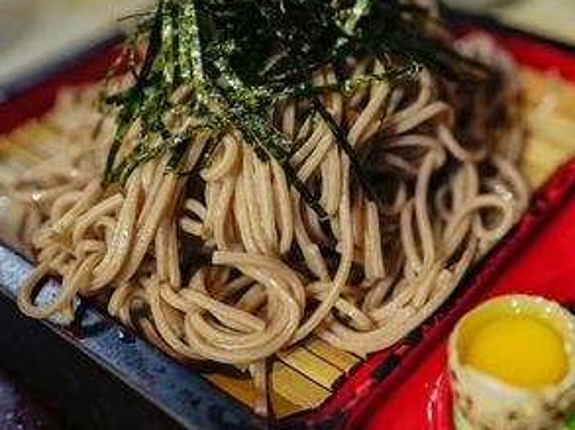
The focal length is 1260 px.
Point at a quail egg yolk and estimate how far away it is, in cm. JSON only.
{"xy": [519, 352], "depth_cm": 26.1}
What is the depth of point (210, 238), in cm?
31.1
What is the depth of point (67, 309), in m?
0.292
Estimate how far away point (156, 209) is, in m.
0.304
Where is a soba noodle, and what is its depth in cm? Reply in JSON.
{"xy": [269, 238], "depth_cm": 30.5}
